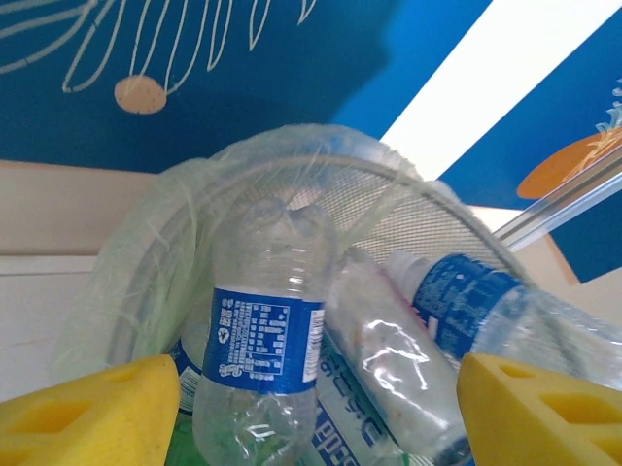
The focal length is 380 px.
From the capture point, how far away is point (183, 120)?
1.021 feet

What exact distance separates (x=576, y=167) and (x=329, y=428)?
0.547 meters

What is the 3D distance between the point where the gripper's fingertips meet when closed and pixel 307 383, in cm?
8.7

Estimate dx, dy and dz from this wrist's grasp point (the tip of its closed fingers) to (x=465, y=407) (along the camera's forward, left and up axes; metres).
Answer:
(-0.003, -0.035, -0.007)

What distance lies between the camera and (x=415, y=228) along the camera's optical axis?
0.890ft

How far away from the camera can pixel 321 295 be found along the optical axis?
0.603 ft

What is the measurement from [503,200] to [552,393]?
0.586 meters

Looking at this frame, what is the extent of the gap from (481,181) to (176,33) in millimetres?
423

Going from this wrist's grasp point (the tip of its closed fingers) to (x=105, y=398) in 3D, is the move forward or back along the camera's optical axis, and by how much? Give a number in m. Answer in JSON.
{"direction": "back", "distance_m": 0.023}

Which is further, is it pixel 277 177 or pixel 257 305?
pixel 277 177

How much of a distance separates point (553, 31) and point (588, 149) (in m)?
0.262

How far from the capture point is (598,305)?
1.896 ft

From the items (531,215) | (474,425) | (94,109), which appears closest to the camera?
(474,425)

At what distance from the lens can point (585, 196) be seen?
57.7cm

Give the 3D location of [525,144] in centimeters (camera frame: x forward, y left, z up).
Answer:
(46.5, -26.2, 10.8)

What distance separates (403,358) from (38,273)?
14.74 inches

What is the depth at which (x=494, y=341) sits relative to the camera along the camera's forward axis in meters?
0.210

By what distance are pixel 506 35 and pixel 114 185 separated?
0.369m

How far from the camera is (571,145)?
1.623 feet

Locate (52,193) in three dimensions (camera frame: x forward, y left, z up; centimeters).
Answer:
(34.3, 23.5, 3.5)

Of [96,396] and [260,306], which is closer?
[96,396]

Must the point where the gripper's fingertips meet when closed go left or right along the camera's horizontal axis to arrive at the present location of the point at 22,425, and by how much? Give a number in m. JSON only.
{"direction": "left", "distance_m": 0.051}

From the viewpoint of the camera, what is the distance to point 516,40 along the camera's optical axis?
32.1cm

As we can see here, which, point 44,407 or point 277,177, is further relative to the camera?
point 277,177

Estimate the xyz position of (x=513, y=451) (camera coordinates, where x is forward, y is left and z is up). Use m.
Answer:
(0.069, -0.037, -0.040)

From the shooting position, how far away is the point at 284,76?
0.297 meters

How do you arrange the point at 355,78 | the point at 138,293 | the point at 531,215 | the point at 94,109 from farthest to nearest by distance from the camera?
the point at 531,215, the point at 355,78, the point at 94,109, the point at 138,293
